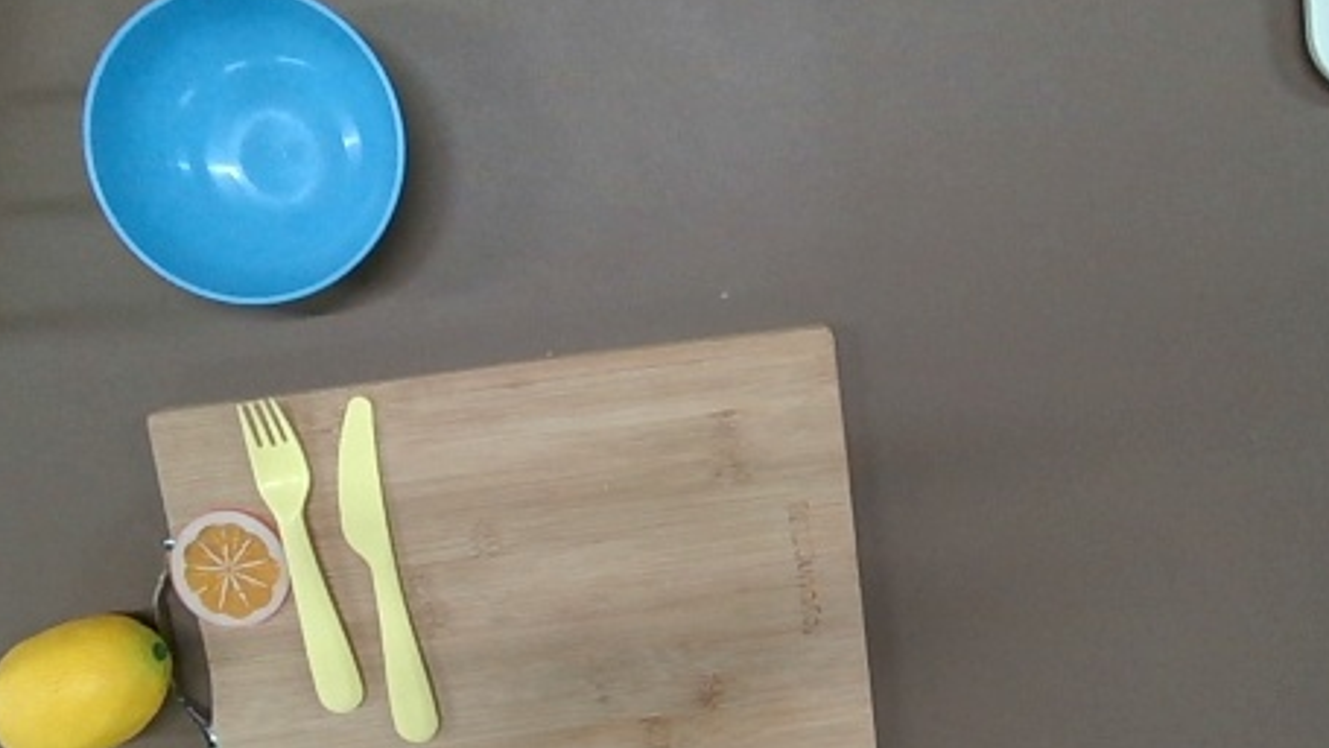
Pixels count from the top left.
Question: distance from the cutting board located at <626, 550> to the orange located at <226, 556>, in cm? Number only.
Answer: 19.3

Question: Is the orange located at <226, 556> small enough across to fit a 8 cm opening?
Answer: Yep

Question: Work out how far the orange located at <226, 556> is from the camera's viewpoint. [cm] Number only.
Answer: 54.5

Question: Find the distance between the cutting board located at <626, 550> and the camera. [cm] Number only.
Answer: 55.5

